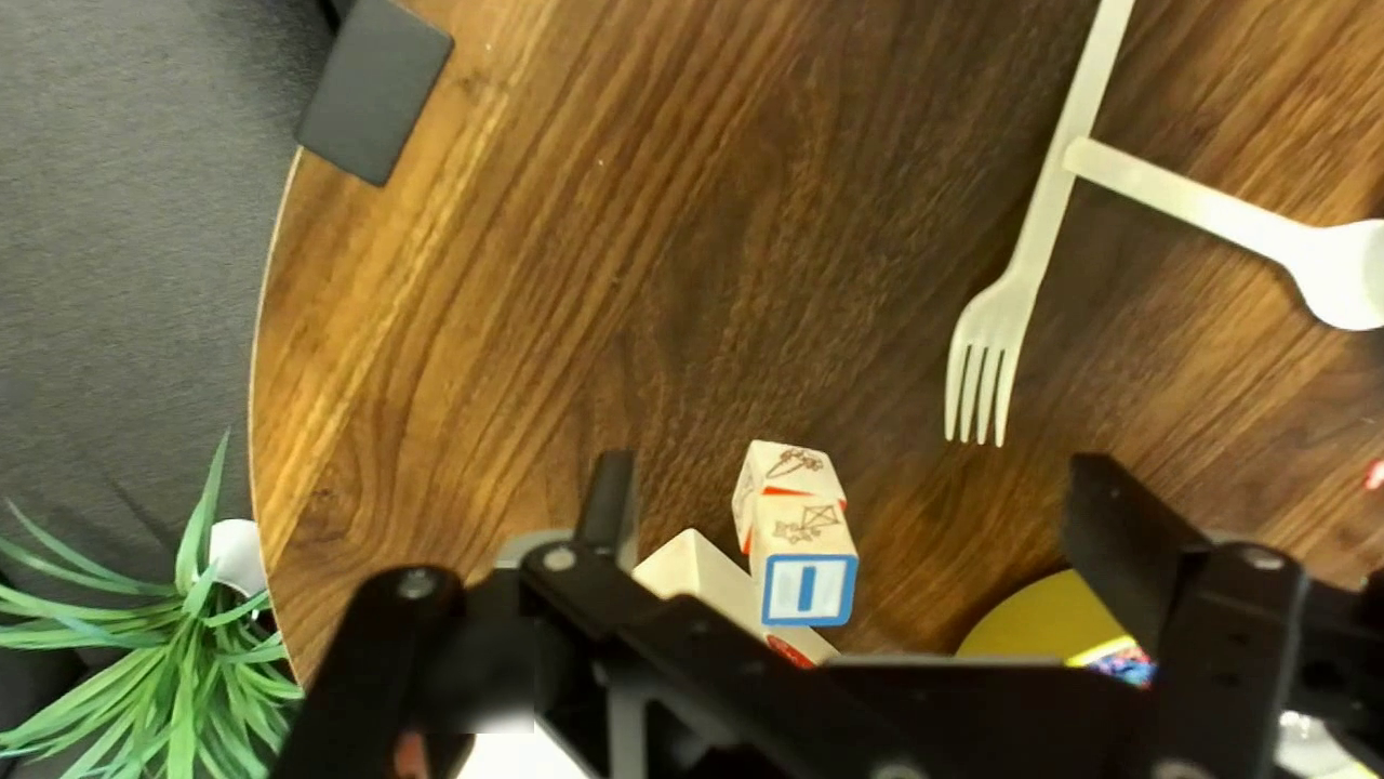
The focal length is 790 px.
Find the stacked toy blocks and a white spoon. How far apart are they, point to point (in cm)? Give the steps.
Stacked toy blocks: at (804, 553), depth ≈ 24.1 cm
White spoon: at (1211, 211), depth ≈ 25.0 cm
Offset in the image plane ≈ 16.7 cm
Depth offset = 25.0 - 24.1 = 0.9 cm
Total distance = √(offset in the image plane² + depth offset²) = √(16.7² + 0.9²) = 16.7 cm
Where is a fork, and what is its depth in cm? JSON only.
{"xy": [1005, 313], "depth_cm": 27.0}
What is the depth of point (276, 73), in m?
0.812
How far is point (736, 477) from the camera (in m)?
0.298
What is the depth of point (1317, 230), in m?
0.263
